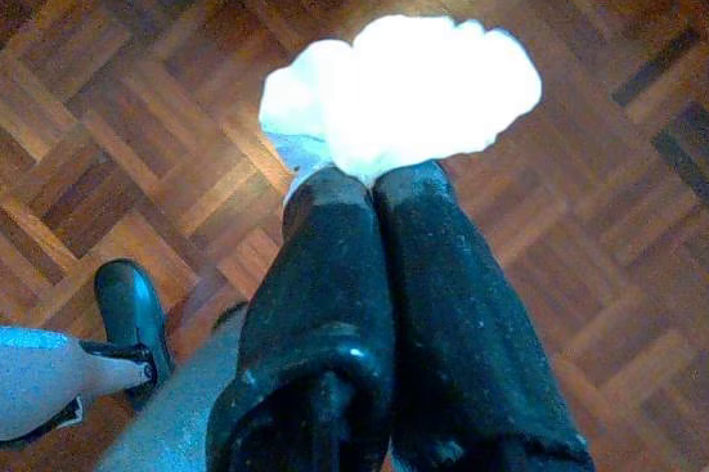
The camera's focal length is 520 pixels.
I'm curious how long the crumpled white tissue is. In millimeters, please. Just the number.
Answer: 48
